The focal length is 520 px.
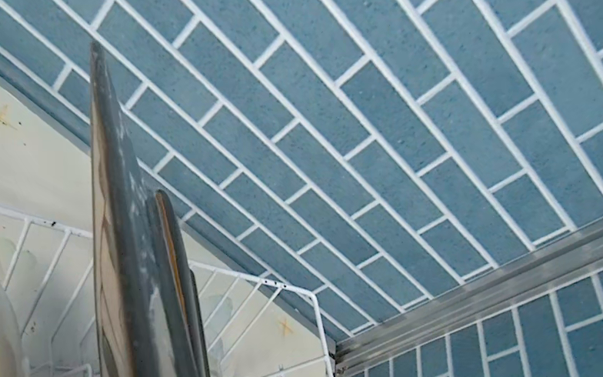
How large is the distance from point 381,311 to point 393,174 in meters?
0.204

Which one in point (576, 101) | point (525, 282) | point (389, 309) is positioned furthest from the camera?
point (389, 309)

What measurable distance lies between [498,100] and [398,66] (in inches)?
3.72

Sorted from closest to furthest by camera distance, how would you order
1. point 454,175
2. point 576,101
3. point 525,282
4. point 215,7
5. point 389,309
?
point 215,7, point 576,101, point 454,175, point 525,282, point 389,309

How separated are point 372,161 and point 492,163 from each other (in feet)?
0.371

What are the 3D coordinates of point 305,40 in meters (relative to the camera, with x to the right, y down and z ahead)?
(-0.001, -0.114, 0.494)

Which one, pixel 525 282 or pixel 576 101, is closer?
pixel 576 101

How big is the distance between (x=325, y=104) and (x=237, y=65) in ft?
0.292

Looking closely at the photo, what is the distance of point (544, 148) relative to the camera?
549mm

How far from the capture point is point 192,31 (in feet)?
1.612

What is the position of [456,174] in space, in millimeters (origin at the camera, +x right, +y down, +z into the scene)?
(151, -7, 568)

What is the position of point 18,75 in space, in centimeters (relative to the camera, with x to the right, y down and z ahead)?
(-28.3, -10.4, 51.7)

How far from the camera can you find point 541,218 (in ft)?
1.957

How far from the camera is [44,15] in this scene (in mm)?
487

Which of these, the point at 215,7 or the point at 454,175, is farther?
the point at 454,175

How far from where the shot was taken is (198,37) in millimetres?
495

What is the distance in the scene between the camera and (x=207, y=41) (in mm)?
496

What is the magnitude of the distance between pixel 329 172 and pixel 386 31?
0.459ft

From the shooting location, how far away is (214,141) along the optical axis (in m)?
0.555

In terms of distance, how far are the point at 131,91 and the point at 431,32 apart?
276mm

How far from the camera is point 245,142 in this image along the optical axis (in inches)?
21.79

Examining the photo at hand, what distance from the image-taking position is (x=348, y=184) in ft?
1.901
